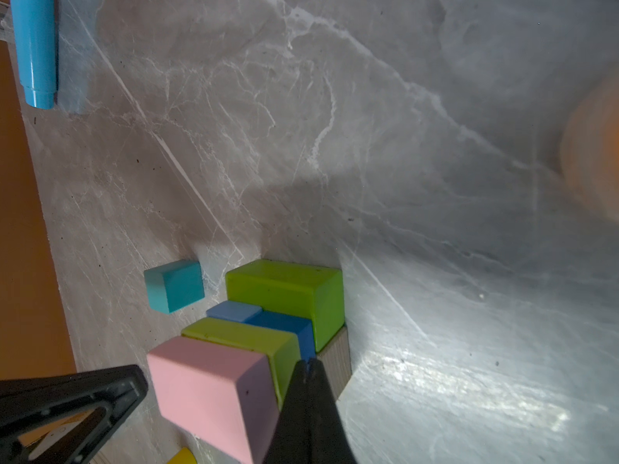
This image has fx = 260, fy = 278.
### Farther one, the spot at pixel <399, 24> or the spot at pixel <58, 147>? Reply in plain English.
The spot at pixel <58, 147> is further.

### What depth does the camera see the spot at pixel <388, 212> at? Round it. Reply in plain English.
Maybe 12 cm.

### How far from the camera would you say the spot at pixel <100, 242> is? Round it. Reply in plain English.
It's 33 cm away.

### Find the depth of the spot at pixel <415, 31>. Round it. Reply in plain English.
Approximately 10 cm.

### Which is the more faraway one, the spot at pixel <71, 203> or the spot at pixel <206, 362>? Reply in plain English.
The spot at pixel <71, 203> is the more distant one.

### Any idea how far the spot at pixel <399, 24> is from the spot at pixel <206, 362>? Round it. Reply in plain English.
That's roughly 15 cm.

